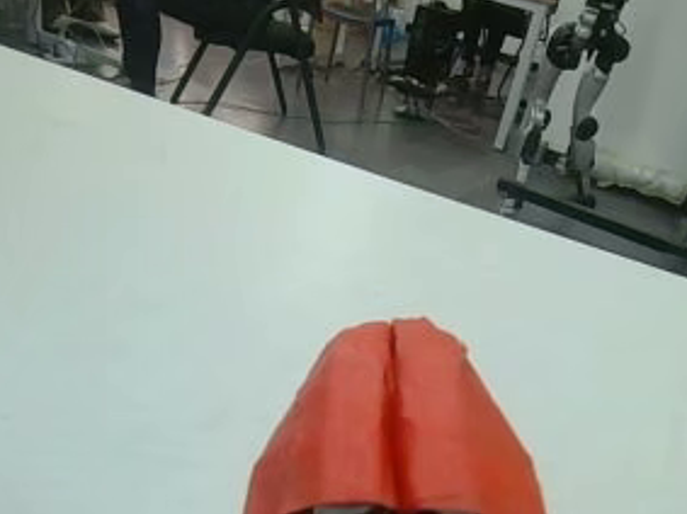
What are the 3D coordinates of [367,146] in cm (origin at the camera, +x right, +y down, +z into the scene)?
(11.8, -50.2, 356.1)

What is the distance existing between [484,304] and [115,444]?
0.875 ft

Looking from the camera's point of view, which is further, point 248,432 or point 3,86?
point 3,86

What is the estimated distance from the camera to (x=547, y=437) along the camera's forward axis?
349 mm

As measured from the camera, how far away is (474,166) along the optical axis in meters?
3.595

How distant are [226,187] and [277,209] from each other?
0.168 ft

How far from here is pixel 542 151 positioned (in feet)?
11.763

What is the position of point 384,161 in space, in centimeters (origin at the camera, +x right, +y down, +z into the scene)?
(19.0, -42.0, 341.6)

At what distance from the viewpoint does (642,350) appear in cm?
45.9

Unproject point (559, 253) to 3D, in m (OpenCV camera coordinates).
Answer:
(0.175, -0.003, 0.588)

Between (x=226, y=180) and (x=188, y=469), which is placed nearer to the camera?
(x=188, y=469)

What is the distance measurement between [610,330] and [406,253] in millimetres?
153

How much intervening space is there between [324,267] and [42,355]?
0.193 metres

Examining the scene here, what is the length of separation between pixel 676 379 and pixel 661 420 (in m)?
0.057

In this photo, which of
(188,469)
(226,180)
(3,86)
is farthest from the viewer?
(3,86)

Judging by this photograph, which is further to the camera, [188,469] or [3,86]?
[3,86]

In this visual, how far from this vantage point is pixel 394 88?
4.675m

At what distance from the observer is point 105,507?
0.853 ft

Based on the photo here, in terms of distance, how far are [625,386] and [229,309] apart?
233mm

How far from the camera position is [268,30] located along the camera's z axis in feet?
10.040

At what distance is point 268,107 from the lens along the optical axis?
11.972ft

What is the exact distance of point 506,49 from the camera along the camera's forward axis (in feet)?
14.721

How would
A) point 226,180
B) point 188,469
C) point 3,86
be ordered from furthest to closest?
point 3,86, point 226,180, point 188,469
